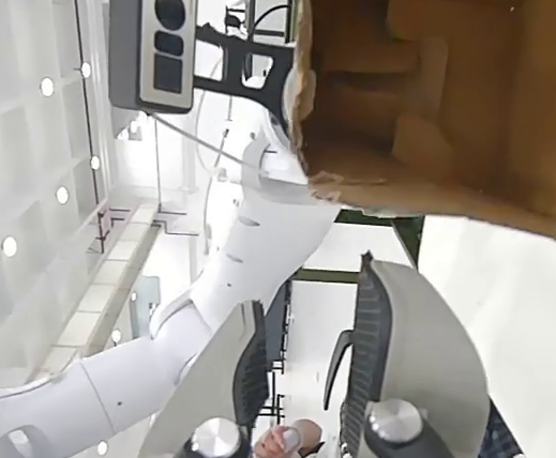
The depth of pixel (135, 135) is 674.8 cm.
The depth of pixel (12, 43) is 546.8 cm.
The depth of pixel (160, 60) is 26.5 cm.
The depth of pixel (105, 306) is 605.5 cm.
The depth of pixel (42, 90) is 593.0 cm.
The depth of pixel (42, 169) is 592.4 cm.
